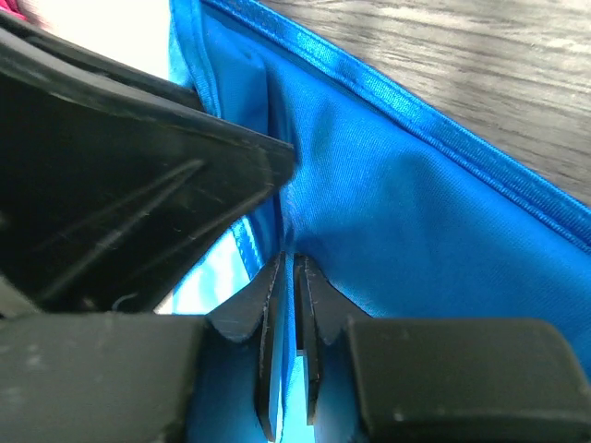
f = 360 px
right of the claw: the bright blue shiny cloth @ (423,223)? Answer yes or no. yes
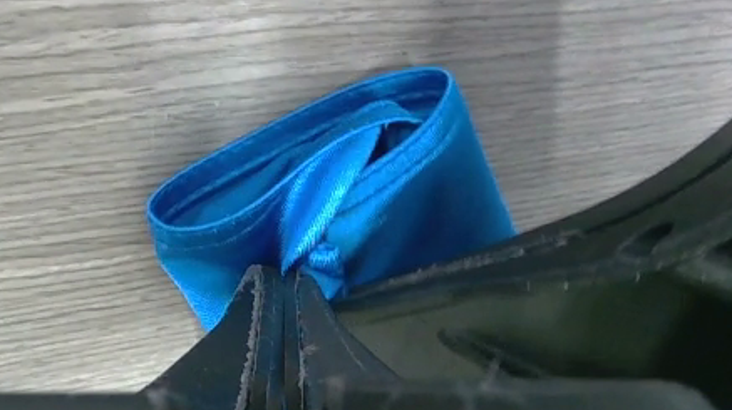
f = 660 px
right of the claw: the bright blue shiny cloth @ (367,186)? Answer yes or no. yes
